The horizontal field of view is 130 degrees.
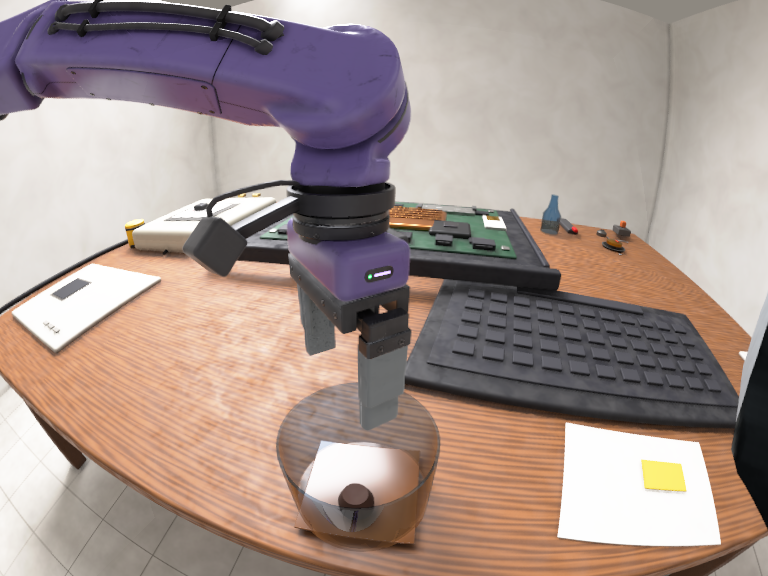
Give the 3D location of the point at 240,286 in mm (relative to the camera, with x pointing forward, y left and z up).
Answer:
(941, 423, 4)

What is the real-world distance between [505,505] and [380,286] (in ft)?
1.26

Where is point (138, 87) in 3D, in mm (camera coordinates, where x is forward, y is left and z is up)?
(140, 147, 120)

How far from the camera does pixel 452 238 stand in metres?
1.15

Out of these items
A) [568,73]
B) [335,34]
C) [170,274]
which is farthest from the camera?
[568,73]

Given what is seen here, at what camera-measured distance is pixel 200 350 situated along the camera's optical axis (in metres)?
0.67

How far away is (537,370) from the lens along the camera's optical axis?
58.4cm

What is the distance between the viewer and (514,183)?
9.503ft

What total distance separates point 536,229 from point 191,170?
129.78 inches

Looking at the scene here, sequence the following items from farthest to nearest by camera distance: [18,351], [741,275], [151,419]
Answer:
[741,275] → [18,351] → [151,419]

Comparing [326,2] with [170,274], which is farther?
[326,2]

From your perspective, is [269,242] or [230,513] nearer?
[230,513]

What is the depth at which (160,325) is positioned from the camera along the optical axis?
74.2 cm

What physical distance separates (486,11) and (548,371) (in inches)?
123.16

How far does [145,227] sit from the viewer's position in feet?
3.98

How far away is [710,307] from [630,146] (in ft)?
8.02

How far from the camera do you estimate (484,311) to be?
77.7cm

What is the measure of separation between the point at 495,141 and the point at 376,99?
3060 mm

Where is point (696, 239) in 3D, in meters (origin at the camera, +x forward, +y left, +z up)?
(1.953, -2.598, 0.403)

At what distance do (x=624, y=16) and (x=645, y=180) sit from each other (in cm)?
165.5

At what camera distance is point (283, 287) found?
36.92 inches

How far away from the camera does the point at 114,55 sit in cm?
11.1

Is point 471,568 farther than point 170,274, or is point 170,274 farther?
point 170,274
